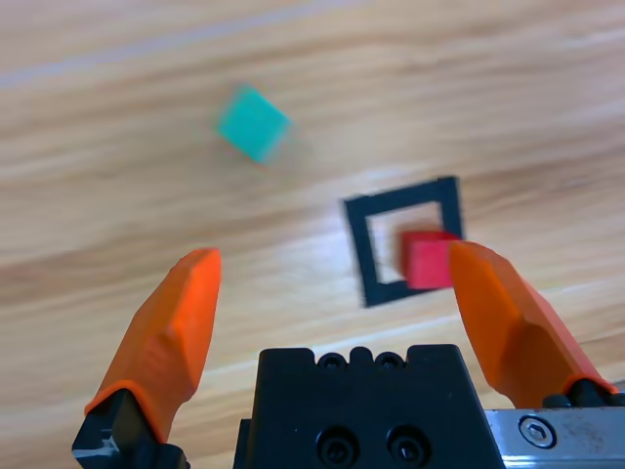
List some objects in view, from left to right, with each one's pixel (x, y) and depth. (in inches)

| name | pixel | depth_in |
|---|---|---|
| teal cube | [251, 123] | 10.9 |
| red cube | [425, 255] | 11.9 |

